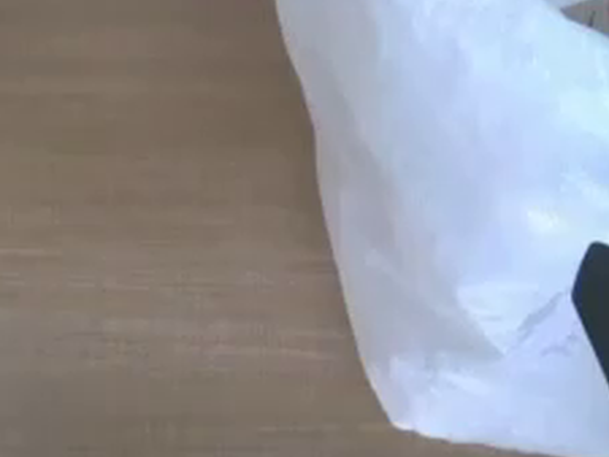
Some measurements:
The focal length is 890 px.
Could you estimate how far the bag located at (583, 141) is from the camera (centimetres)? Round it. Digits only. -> 32
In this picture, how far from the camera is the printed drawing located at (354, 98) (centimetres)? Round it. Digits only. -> no printed drawing in view
